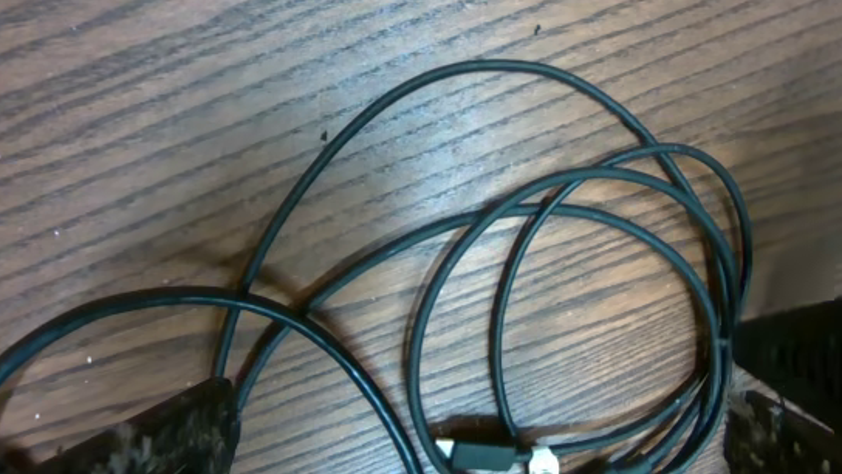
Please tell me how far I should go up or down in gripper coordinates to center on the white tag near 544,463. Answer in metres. 0.080 metres down
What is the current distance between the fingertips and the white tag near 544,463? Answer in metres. Around 0.098 metres
